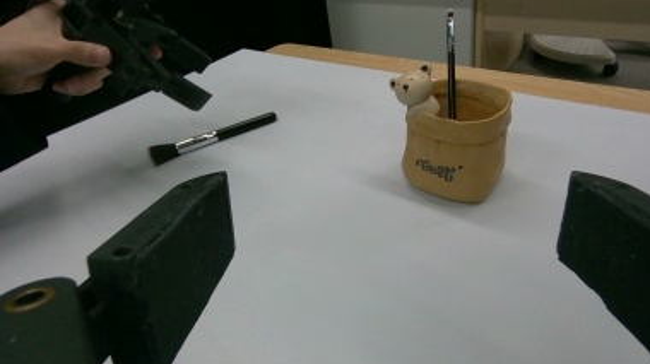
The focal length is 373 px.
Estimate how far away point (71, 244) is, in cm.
32.0
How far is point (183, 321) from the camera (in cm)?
7.0
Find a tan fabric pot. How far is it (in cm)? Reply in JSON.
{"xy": [458, 142], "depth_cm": 26.1}
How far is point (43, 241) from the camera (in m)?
0.328
